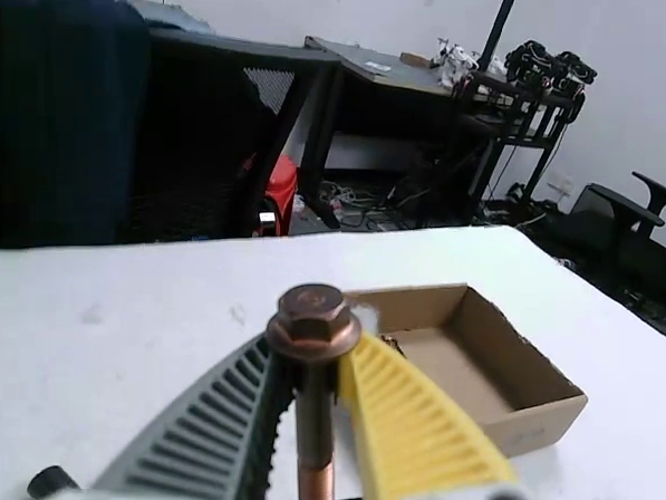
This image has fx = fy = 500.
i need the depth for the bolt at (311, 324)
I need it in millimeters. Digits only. 112
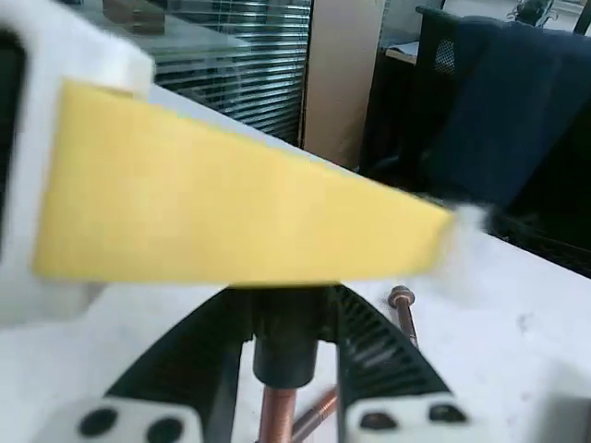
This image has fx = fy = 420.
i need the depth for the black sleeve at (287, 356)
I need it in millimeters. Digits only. 122
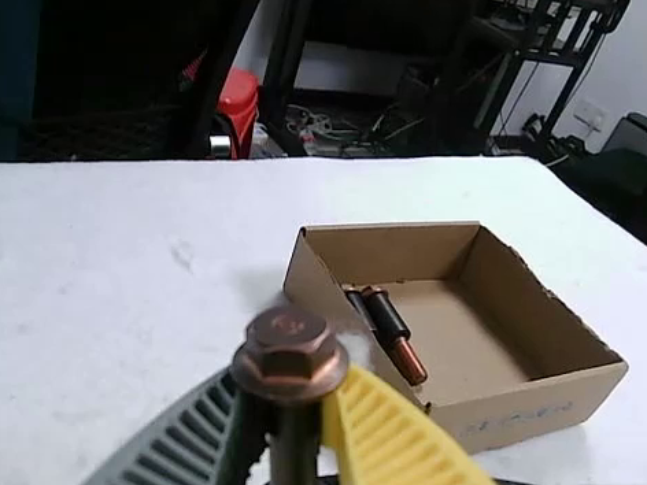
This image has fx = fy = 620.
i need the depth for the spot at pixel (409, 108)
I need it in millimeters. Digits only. 3196
